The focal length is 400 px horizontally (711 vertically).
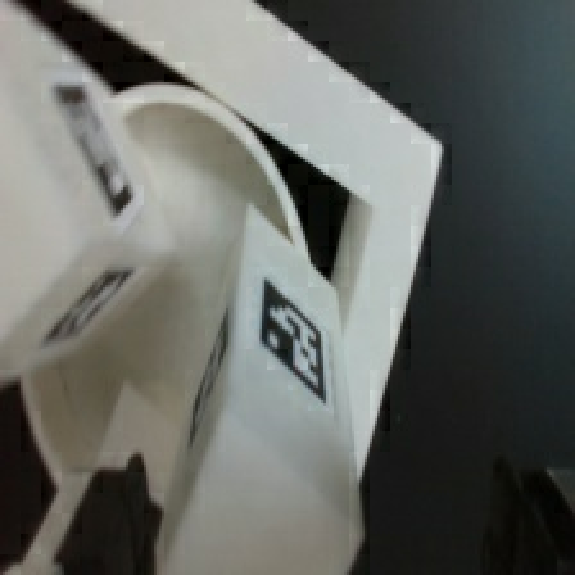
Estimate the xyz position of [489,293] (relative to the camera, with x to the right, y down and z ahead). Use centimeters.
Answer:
(9.1, 0.3, 18.9)

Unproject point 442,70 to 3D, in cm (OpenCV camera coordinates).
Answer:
(6.4, -5.0, 17.1)

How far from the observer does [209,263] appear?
0.158 m

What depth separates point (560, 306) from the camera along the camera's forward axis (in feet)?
0.639

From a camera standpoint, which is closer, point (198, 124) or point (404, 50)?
point (198, 124)

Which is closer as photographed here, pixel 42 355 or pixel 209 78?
pixel 42 355

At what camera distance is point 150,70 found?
15.4 centimetres

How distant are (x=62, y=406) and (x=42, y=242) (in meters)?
0.097

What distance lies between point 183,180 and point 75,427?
0.068 metres

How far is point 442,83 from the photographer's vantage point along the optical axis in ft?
0.565

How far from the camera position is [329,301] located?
0.132 meters

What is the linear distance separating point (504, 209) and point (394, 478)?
0.086 meters

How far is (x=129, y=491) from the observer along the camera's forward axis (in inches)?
3.03

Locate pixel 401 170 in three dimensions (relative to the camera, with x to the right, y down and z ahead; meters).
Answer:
(0.039, -0.022, 0.144)

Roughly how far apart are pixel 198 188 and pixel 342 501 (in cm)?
9.3

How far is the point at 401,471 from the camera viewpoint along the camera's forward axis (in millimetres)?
195

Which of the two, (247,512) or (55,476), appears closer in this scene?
(247,512)

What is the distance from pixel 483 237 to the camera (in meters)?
0.184

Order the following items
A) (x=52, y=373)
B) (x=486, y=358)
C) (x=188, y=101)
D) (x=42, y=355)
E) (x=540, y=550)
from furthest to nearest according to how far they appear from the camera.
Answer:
(x=486, y=358), (x=52, y=373), (x=188, y=101), (x=42, y=355), (x=540, y=550)

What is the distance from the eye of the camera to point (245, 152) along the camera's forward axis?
14.9 cm

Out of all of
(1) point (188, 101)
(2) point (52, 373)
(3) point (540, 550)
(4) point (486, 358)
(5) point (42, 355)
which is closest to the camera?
(3) point (540, 550)
